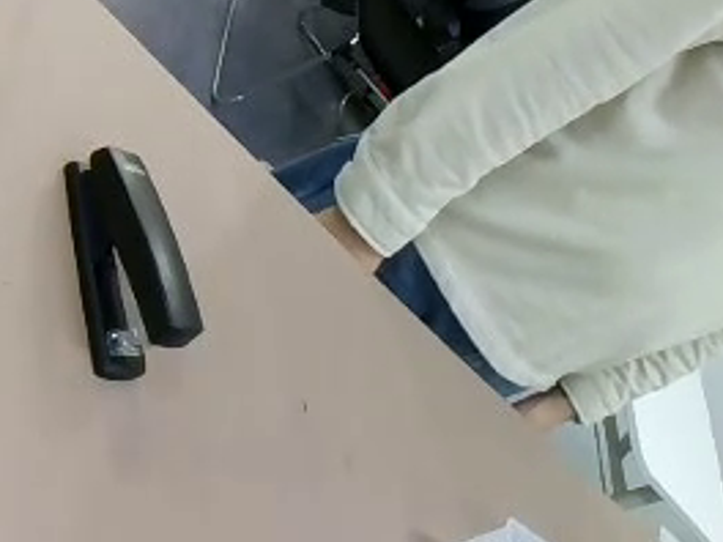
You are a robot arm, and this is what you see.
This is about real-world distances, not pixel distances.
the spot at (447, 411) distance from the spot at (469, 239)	17.2 cm
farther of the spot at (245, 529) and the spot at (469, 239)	the spot at (469, 239)
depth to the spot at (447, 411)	85.4 cm
